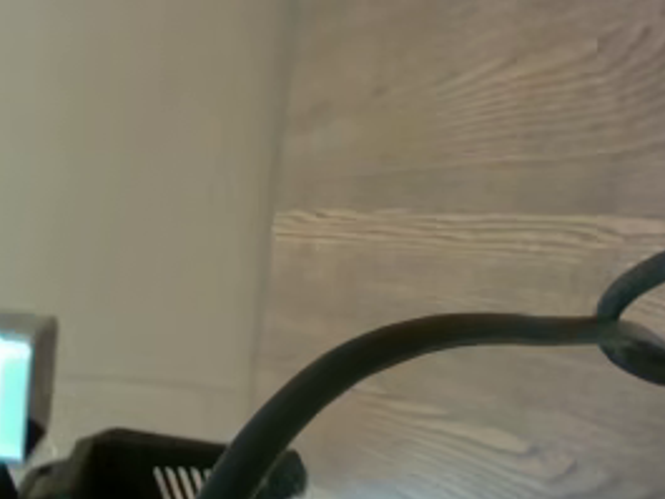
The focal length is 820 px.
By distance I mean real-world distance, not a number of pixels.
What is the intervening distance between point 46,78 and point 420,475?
602mm

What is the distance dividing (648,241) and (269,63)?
2.013 ft

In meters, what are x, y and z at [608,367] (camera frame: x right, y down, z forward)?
(0.172, 0.076, 0.554)

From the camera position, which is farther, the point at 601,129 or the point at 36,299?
the point at 36,299

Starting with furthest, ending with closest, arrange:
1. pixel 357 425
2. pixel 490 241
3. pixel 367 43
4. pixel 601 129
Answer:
pixel 367 43 → pixel 357 425 → pixel 490 241 → pixel 601 129

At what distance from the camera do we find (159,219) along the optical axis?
980mm

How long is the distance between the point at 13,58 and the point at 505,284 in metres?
0.608

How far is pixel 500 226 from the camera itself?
0.656m

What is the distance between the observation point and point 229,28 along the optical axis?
1016mm

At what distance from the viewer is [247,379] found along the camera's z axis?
1.032 m

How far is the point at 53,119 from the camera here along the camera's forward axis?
922 mm

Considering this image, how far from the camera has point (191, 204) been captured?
998mm

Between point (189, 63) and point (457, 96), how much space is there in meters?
0.406

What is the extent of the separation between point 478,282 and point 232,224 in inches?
16.89

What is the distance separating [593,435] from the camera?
0.557 m

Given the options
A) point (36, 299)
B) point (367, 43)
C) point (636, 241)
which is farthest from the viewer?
point (36, 299)

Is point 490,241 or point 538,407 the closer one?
point 538,407

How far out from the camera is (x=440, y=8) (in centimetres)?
75.4

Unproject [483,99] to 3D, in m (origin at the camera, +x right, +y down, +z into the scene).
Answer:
(0.117, -0.121, 0.693)

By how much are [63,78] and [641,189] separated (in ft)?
2.130

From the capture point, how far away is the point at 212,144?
1.009 m

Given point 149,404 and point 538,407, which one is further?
point 149,404

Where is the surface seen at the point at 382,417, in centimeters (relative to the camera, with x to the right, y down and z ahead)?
(4.3, 15.3, 75.4)
